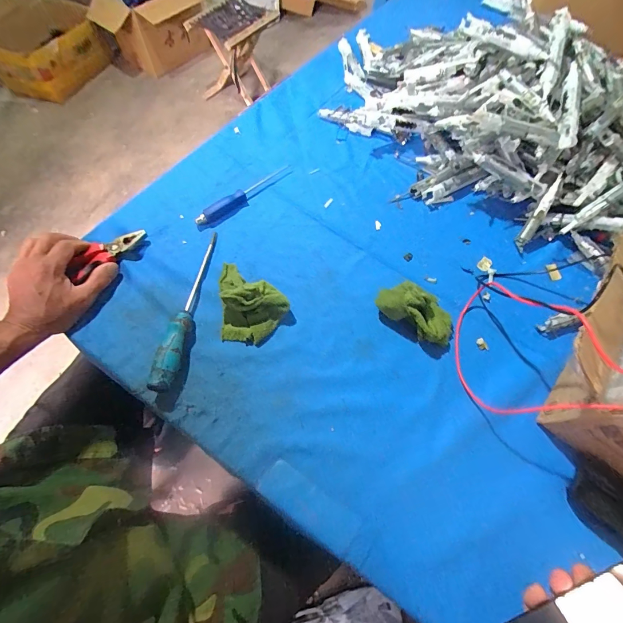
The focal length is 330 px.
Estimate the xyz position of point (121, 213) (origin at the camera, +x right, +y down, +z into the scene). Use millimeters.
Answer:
(-313, -160, 563)

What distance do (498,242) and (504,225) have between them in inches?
1.68

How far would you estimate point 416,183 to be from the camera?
56.7 centimetres

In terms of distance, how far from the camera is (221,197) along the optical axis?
1.845 feet

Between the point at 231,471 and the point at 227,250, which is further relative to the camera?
the point at 227,250

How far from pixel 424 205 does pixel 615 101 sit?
29.4 centimetres

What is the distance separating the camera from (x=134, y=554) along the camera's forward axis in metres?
0.37

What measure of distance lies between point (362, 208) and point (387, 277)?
0.13m

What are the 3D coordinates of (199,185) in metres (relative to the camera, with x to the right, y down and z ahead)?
(-0.190, -0.214, 0.580)

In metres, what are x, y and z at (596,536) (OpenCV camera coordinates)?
(0.298, 0.235, 0.337)

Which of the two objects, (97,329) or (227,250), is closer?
(97,329)

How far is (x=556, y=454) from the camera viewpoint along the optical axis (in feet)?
1.26

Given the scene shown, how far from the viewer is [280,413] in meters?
0.41

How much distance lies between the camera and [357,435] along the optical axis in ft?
1.30

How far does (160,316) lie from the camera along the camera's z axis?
462 mm

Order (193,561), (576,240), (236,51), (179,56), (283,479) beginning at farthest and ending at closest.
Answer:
(179,56) > (236,51) > (576,240) > (193,561) > (283,479)

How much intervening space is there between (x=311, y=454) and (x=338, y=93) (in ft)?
2.23

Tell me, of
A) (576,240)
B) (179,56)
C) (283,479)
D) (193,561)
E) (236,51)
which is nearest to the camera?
(283,479)

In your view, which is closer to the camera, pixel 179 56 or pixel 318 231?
pixel 318 231

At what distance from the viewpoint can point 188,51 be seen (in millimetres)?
1843

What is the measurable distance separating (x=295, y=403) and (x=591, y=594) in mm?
325

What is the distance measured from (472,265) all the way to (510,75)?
304mm

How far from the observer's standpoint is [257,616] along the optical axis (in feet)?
1.39
